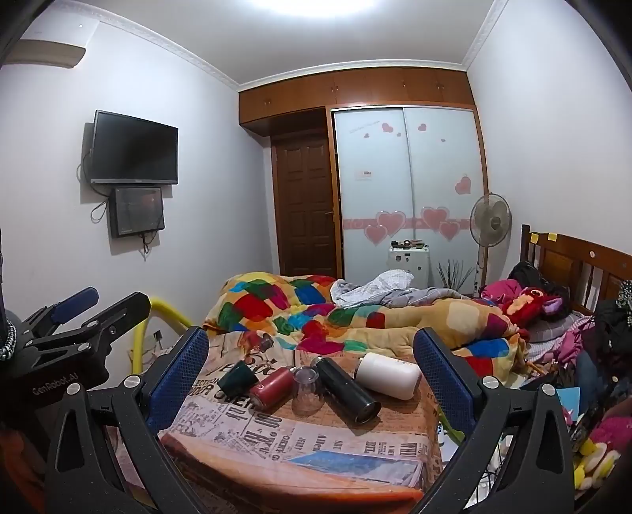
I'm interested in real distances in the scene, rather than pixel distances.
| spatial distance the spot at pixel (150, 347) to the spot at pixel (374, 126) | 2.66 m. |
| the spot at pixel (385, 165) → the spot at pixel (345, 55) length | 1.22 m. |
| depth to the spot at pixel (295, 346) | 0.89 m. |
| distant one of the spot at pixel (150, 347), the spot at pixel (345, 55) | The spot at pixel (345, 55). |
